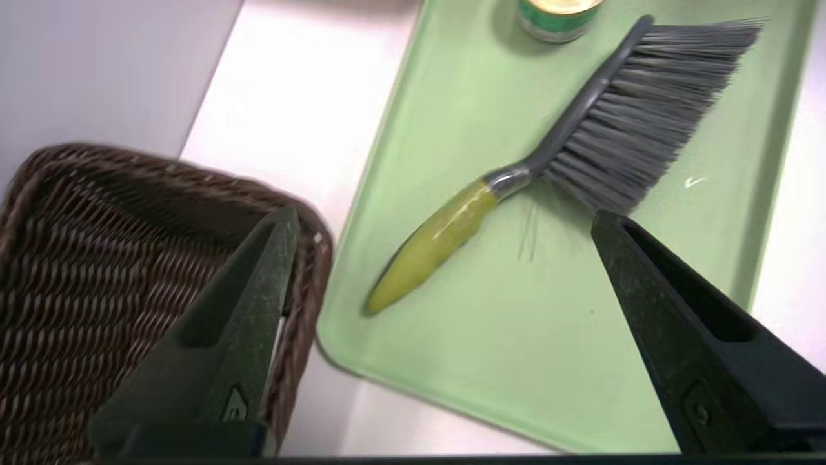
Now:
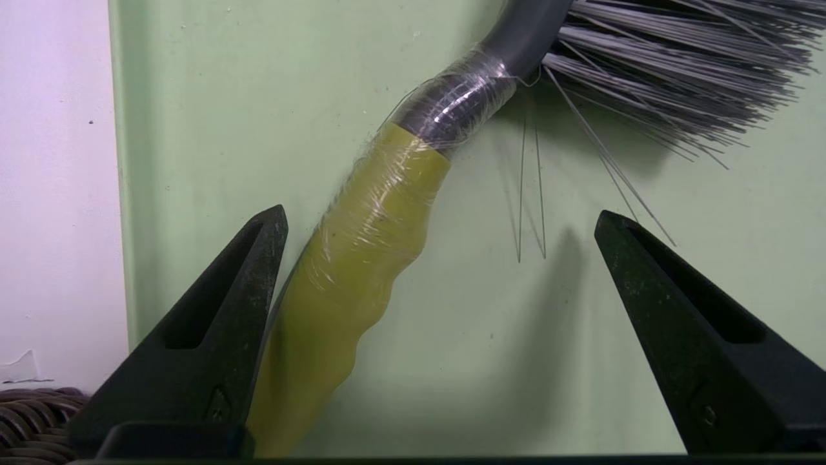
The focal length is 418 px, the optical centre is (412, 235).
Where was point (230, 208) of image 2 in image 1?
[396, 199]
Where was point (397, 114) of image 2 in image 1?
[481, 176]
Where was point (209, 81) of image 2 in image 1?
[406, 146]
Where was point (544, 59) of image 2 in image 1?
[546, 169]
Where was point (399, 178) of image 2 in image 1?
[476, 198]
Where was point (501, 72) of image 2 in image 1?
[526, 172]
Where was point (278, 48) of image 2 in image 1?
[439, 141]
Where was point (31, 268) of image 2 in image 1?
[303, 201]
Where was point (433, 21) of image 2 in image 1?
[508, 147]
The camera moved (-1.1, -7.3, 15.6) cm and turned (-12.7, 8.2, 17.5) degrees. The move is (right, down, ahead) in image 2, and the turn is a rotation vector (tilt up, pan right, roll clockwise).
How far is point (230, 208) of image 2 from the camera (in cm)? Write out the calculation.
Same point in image 1: (396, 199)
Lens distortion: small
Without the rotation = (396, 199) rotated by (12.7, -8.2, -17.5) degrees = (309, 119)
Disparity in y = 119 - 208 = -89 px
Pixels from centre = 119 - 235 = -116 px
Depth = (focal length * move down - pixels from centre * move ahead) / disparity = (418 * (-7.3) - (-116) * 15.6) / (-89) = (-3051.4 - (-1809.6)) / (-89) = -1241.8 / (-89) = 14.0 cm
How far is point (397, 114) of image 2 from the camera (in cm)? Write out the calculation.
Same point in image 1: (481, 176)
Lens distortion: small
Without the rotation = (481, 176) rotated by (12.7, -8.2, -17.5) degrees = (387, 69)
Disparity in y = 69 - 114 = -45 px
Pixels from centre = 69 - 235 = -166 px
Depth = (focal length * move down - pixels from centre * move ahead) / disparity = (418 * (-7.3) - (-166) * 15.6) / (-45) = (-3051.4 - (-2589.6)) / (-45) = -461.8 / (-45) = 10.3 cm
